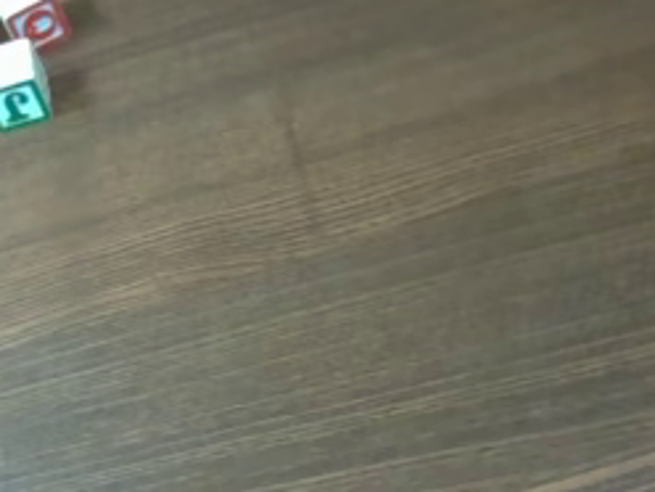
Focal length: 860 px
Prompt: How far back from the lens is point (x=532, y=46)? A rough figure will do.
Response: 0.42 m from the camera.

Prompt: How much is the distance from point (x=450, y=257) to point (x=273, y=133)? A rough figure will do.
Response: Approximately 0.10 m.

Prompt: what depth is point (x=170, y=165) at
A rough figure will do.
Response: The camera is 0.40 m from point (x=170, y=165).

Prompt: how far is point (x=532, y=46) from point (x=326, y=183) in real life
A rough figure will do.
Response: My estimate is 0.12 m.

